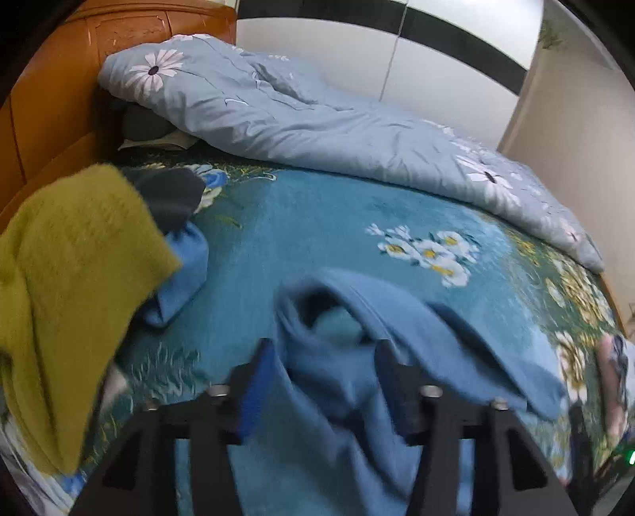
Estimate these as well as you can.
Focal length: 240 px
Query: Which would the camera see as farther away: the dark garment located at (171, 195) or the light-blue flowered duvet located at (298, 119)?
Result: light-blue flowered duvet
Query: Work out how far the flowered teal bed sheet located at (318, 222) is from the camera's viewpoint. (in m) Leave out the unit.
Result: 0.378
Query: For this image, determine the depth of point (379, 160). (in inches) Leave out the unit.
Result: 18.6
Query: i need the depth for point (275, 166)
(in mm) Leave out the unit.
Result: 474
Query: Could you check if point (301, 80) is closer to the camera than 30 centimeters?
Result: No
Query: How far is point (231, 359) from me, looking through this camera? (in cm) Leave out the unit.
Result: 22.1
